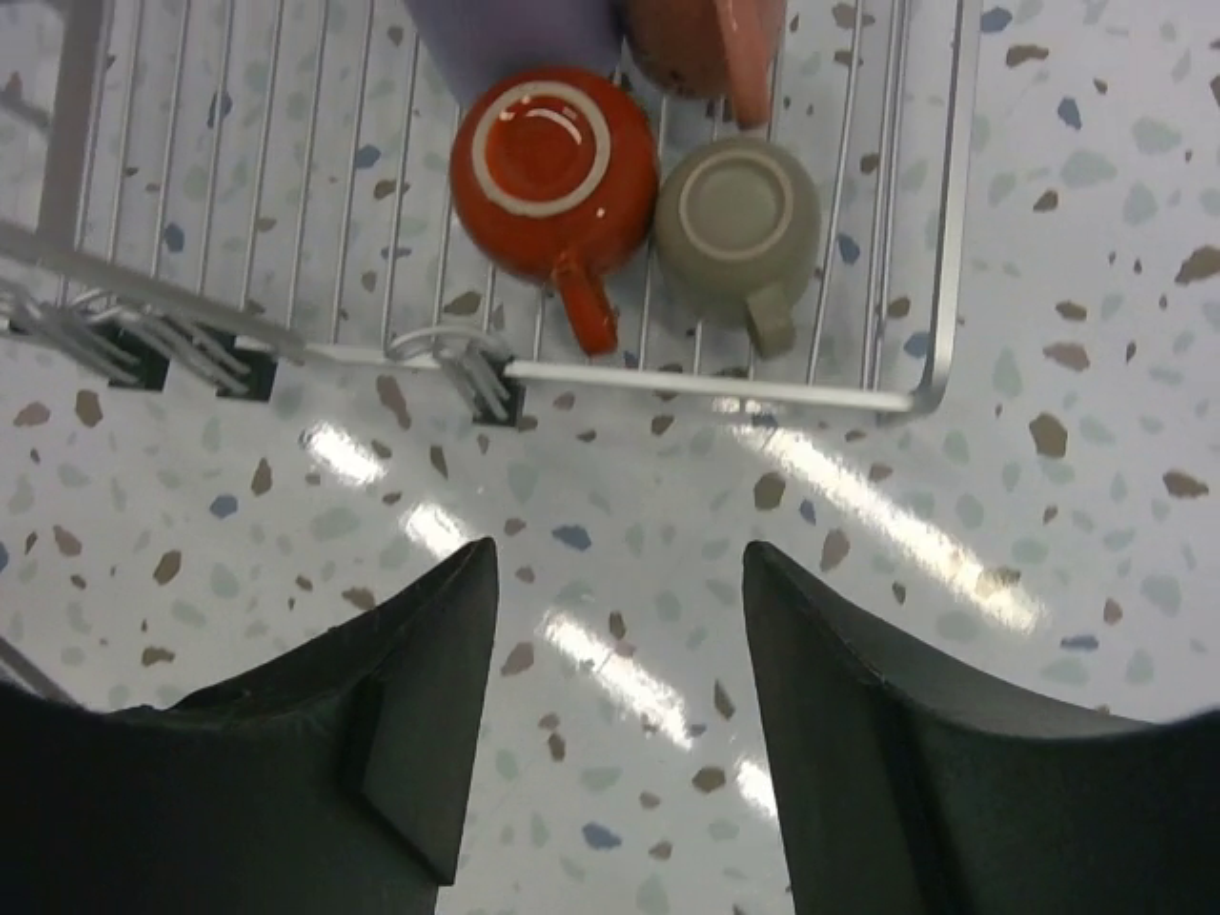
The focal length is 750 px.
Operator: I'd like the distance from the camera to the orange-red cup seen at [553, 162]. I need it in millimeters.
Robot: 268
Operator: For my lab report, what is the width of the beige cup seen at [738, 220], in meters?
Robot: 0.062
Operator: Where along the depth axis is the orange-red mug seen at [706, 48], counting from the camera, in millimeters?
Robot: 282
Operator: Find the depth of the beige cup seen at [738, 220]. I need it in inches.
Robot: 10.4
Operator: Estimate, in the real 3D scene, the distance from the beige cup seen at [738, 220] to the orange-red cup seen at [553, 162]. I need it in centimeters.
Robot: 6.9
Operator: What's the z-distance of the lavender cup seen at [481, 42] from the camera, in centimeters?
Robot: 27.6
